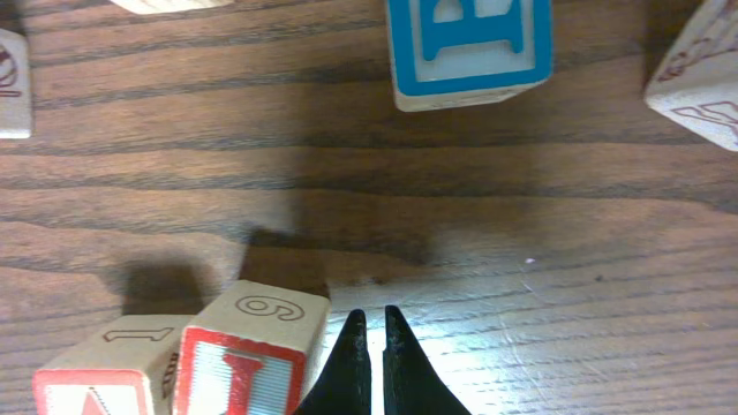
What is the distance between the camera and the pale picture cube located at 251,338? I need it in millimetres. A rough figure will do. roughly 85 millimeters
What side-to-side motion aligns the claw with the pale picture cube located at 251,338? I need it in millimetres. A rough figure will do. 26 millimeters left
What vertical jog, in the end effector's frame, puts the fingertips in line with the pale picture cube located at 251,338? I need it in millimetres. A rough figure will do. 8 millimeters up
